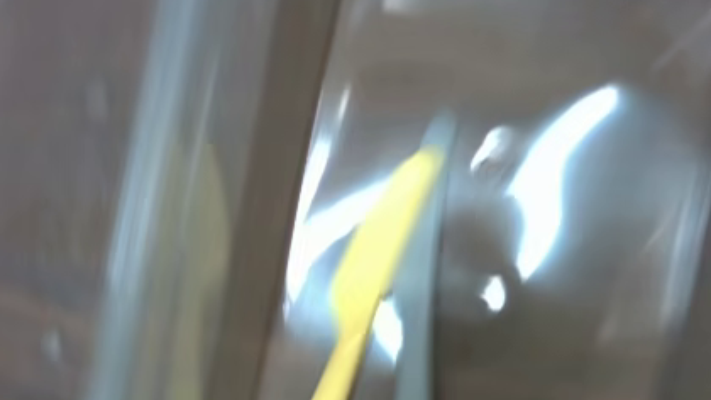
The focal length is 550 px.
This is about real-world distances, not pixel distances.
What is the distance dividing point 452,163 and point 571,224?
0.053 metres

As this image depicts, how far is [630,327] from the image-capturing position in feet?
0.695

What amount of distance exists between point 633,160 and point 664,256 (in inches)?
1.56

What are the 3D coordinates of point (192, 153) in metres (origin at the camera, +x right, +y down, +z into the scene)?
(-0.074, -0.021, 0.252)

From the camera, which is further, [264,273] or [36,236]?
[36,236]

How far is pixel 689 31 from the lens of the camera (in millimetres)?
216

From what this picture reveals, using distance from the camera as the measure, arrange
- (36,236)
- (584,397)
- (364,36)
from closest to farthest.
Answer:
(584,397), (364,36), (36,236)

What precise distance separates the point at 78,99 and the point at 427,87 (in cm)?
16.5

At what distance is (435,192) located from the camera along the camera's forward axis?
229 mm

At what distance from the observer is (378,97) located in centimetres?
23.7

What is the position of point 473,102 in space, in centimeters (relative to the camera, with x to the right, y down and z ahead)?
(4.9, -4.0, 22.9)

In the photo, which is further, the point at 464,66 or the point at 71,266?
the point at 71,266

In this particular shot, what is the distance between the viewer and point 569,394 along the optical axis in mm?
214

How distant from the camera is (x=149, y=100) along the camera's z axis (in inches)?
10.13

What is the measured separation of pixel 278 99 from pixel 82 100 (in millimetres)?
98

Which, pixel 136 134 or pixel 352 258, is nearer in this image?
pixel 352 258

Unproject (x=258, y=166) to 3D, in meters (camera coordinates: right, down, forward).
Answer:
(-0.043, -0.014, 0.244)

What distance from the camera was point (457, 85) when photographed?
0.231 m

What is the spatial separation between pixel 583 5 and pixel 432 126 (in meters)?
0.076

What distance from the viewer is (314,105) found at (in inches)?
9.51

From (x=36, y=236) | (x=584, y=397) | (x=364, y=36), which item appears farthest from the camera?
(x=36, y=236)

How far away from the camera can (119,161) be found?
0.258 m

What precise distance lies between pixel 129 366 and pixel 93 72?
140mm
